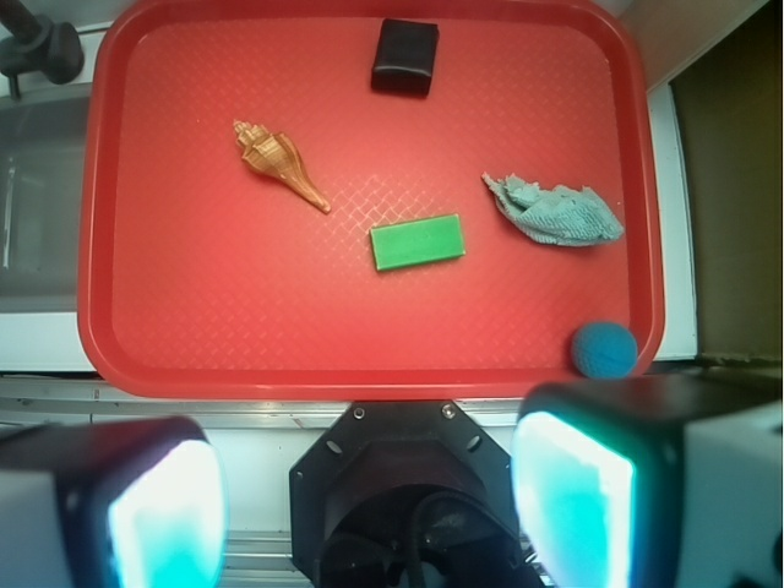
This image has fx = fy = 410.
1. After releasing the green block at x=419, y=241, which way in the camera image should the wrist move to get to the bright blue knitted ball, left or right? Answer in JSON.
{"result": "right"}
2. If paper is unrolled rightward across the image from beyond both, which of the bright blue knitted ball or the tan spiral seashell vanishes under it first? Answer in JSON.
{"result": "the tan spiral seashell"}
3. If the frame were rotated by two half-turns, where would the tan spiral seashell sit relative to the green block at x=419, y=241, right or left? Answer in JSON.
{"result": "left"}
